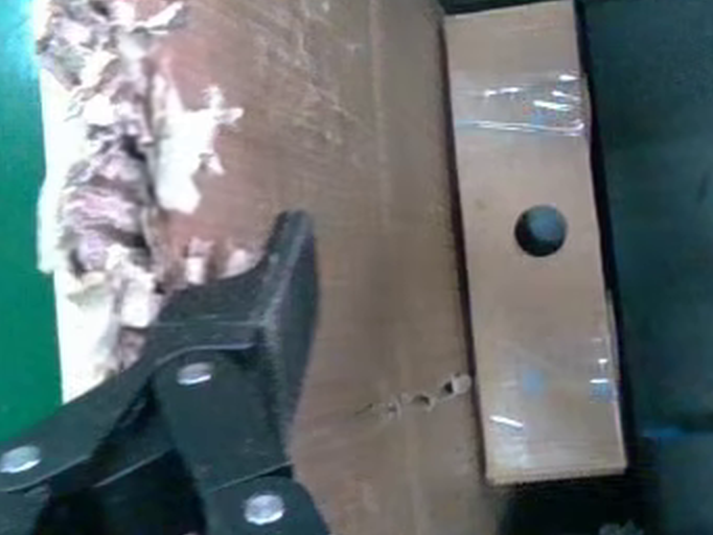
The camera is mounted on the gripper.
The surface at (550,339) — depth?
approximately 35.1 centimeters
Compute the depth of the surface at (665,414) in camera coordinates.
approximately 35.9 centimeters
Give the depth of the surface at (170,65) relative to the camera.
approximately 17.8 centimeters
